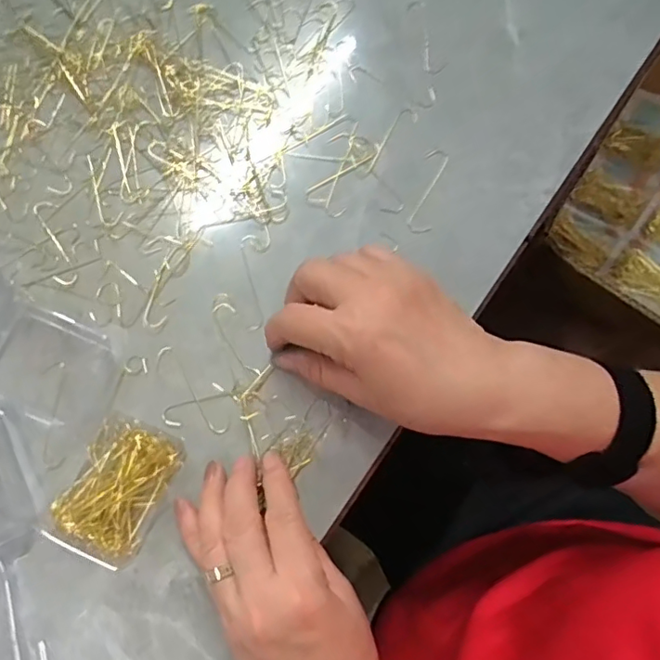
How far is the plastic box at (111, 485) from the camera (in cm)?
31.0
